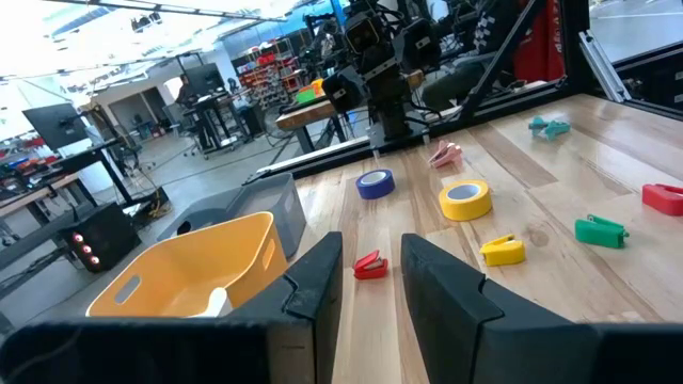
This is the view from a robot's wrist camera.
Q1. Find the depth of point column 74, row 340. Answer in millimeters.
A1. 35 mm

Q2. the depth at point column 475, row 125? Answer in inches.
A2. 28.2 in

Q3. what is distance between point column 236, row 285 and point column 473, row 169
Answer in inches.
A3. 15.6 in

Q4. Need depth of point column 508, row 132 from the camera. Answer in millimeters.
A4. 624 mm

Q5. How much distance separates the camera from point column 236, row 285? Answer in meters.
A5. 0.323 m

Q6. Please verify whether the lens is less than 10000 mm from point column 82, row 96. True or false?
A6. true

